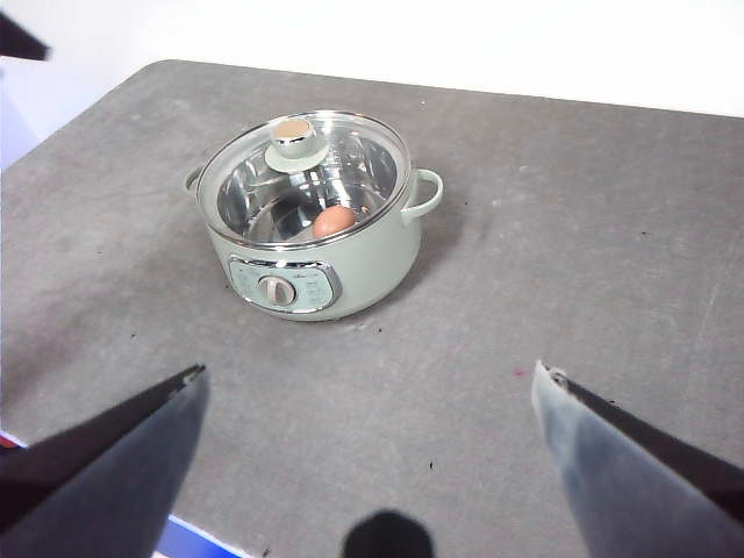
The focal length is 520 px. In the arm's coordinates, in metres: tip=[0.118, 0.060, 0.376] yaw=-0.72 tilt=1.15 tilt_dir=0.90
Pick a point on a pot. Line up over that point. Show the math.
Pot: pixel (309, 251)
Going straight down, the gripper lands: below the picture
Offset right in the picture ~ -0.089 m
Offset up in the picture ~ 0.294 m
Picture right, in the arm's axes = (cos(yaw), sin(yaw)) = (cos(-0.72), sin(-0.72)) = (0.752, -0.659)
Picture up, in the arm's axes = (-sin(yaw), cos(yaw)) = (0.659, 0.752)
Move = offset right * picture right + offset up * picture up = -0.089 * (0.752, -0.659) + 0.294 * (0.659, 0.752) = (0.127, 0.280) m
Goal = tip + move = (0.118, 0.060) + (0.127, 0.280) = (0.245, 0.340) m
Length of the move = sqrt(0.127**2 + 0.280**2) = 0.307 m
Lined up before the move (within 0.02 m)? 0.307 >= 0.02, so no
